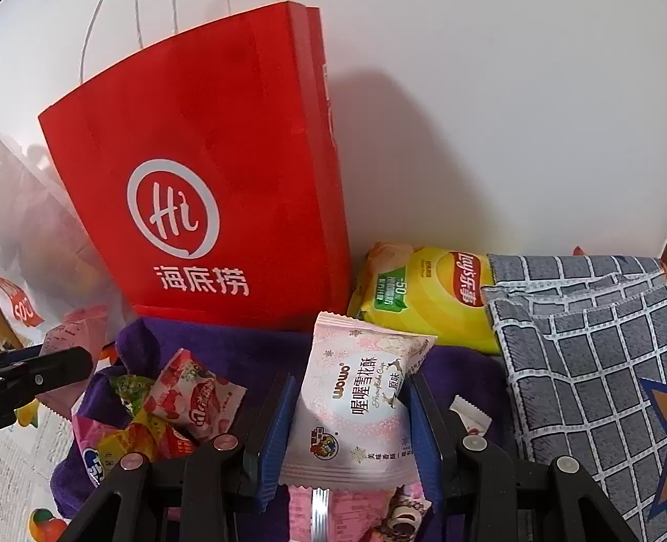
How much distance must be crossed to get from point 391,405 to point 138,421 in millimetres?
194

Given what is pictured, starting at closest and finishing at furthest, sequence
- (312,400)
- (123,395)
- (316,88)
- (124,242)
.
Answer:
(312,400), (316,88), (123,395), (124,242)

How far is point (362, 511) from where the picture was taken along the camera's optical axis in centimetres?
13.2

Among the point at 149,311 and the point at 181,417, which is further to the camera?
the point at 149,311

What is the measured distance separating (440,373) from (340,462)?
162 millimetres

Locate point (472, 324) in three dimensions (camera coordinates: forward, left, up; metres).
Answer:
(0.253, -0.118, -0.044)

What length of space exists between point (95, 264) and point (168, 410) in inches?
7.64

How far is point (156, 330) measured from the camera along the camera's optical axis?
0.954 ft

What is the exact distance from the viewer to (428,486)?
6.9cm

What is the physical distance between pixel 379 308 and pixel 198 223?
0.520 feet

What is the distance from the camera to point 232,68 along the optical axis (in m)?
0.136

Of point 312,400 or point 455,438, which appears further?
point 312,400

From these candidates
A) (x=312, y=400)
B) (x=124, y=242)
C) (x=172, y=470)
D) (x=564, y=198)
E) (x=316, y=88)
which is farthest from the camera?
(x=564, y=198)

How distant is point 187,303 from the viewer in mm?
272

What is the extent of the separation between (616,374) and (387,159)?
29.3 centimetres

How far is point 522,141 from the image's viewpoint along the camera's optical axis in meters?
0.254

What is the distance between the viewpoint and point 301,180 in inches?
6.95

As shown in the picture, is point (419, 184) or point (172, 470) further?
point (419, 184)

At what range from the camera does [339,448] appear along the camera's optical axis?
0.092 m

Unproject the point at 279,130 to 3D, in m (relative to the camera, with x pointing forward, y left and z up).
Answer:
(0.158, 0.029, 0.075)

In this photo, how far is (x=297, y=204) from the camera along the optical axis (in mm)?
188

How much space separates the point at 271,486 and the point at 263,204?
6.21 inches

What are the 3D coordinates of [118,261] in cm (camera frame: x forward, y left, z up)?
(25.2, 20.2, 1.3)
